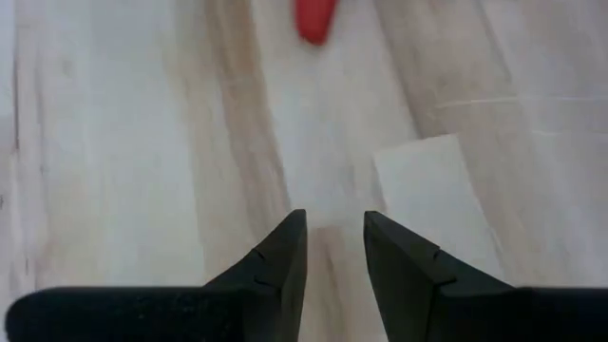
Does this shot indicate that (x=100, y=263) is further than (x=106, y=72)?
No

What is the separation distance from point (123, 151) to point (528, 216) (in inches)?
7.93

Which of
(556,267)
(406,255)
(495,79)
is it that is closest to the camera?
(406,255)

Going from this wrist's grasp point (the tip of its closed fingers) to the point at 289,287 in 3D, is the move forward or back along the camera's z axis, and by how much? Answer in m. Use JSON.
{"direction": "back", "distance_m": 0.043}

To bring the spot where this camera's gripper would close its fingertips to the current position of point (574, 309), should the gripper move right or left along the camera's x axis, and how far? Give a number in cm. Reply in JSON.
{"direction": "right", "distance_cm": 2.0}

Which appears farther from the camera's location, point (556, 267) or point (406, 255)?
point (556, 267)

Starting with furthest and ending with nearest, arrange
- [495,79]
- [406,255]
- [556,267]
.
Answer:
1. [495,79]
2. [556,267]
3. [406,255]

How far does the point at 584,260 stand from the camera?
0.140m

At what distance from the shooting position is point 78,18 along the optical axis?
0.172 m

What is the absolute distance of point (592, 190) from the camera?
0.147 m

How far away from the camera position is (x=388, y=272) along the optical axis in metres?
0.081

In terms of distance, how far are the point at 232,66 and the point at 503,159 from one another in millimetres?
147

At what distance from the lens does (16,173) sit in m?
0.153

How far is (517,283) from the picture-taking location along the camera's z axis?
0.138 m

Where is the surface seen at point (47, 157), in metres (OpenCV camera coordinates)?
(-0.133, -0.008, 0.155)

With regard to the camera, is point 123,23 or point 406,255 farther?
point 123,23

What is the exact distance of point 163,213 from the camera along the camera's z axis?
0.482 ft

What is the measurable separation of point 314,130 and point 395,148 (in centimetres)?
4.1

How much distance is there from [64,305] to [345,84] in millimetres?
149

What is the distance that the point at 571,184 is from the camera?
0.485ft

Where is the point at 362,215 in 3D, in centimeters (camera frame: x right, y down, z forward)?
(2.6, 2.0, 14.6)

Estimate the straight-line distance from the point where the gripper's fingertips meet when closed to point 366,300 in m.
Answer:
0.051

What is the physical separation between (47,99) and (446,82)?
0.212 meters

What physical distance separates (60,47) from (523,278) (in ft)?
0.869

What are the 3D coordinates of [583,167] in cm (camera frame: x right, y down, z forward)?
(13.6, -0.2, 15.0)

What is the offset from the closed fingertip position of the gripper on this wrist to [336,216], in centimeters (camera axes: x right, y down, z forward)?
(0.3, 0.2, 3.7)

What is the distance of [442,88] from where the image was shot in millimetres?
160
